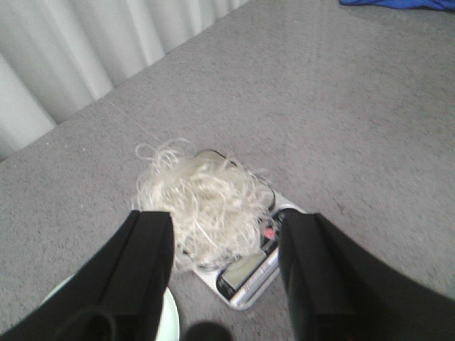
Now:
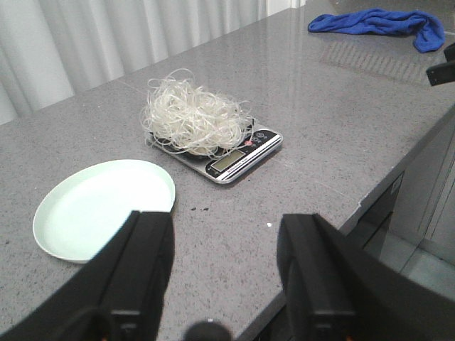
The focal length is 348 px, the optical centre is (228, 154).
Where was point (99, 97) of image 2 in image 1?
[85, 131]
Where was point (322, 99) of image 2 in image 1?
[362, 137]
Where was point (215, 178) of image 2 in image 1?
[229, 302]
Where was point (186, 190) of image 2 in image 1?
[193, 308]
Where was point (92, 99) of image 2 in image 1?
[77, 134]
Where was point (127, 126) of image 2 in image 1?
[119, 184]
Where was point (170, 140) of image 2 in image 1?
hidden
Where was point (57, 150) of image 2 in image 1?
[39, 229]
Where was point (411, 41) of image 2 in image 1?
out of view
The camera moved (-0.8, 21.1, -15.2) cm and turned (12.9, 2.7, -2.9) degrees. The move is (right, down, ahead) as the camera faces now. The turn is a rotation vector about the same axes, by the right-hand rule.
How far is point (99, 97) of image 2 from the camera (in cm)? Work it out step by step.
Match in image 1: (85, 131)
Lens distortion: small
Without the rotation = (85, 131) rotated by (-12.9, -2.7, 2.9) degrees = (63, 202)
Parallax in y = 202 − 97 = 105 px
Pixels from centre = 202 − 154 = 48 px
Depth = (focal length × move down − pixels from centre × move ahead) / parallax = (348 × 21.1 − 48 × (-15.2)) / 105 = (7342.8 − (-729.6)) / 105 = 8072.4 / 105 = 76.9 cm
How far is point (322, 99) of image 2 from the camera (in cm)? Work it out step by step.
Match in image 1: (362, 137)
Lens distortion: small
Without the rotation = (362, 137) rotated by (-12.9, -2.7, 2.9) degrees = (344, 222)
Parallax in y = 222 − 99 = 123 px
Pixels from centre = 222 − 154 = 68 px
Depth = (focal length × move down − pixels from centre × move ahead) / parallax = (348 × 21.1 − 68 × (-15.2)) / 123 = (7342.8 − (-1033.6)) / 123 = 8376.4 / 123 = 68.1 cm
